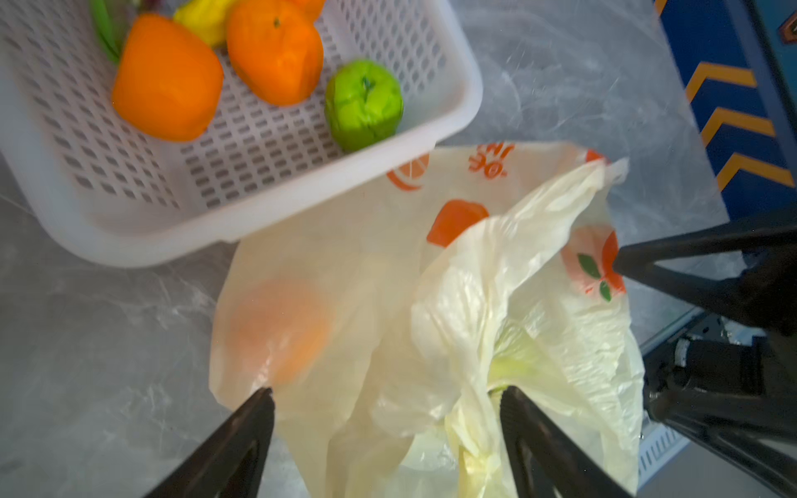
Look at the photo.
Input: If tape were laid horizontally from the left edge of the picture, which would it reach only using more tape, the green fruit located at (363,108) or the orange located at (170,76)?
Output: the green fruit
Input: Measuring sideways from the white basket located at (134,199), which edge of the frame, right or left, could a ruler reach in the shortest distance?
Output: left
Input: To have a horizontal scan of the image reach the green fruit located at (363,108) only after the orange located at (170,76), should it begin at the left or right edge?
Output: left
